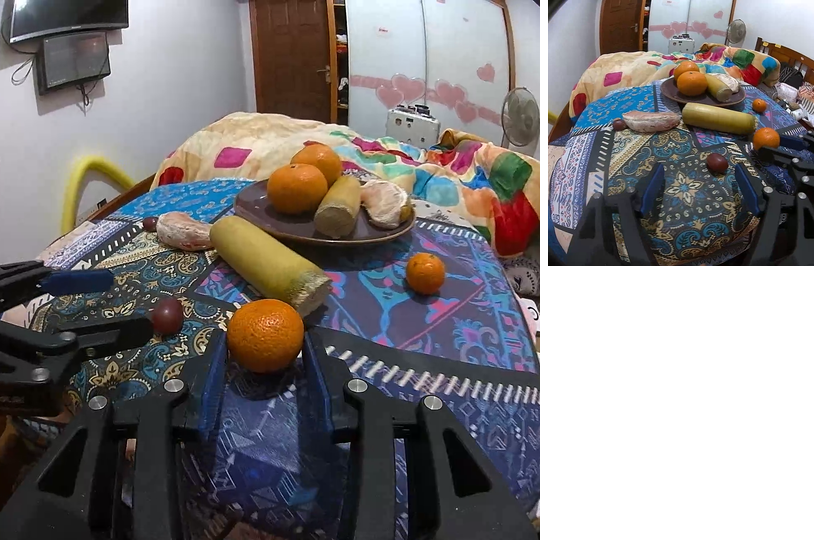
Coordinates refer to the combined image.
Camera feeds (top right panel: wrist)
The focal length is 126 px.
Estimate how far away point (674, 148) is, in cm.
15.9
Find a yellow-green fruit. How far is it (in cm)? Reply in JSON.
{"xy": [717, 89], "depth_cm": 23.3}
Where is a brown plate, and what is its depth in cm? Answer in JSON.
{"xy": [691, 97], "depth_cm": 25.5}
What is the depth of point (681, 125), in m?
0.20
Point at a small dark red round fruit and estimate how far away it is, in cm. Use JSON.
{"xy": [717, 161], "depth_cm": 13.3}
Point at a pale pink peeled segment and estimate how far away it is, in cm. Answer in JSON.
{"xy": [651, 123], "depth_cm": 16.8}
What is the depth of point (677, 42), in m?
1.38
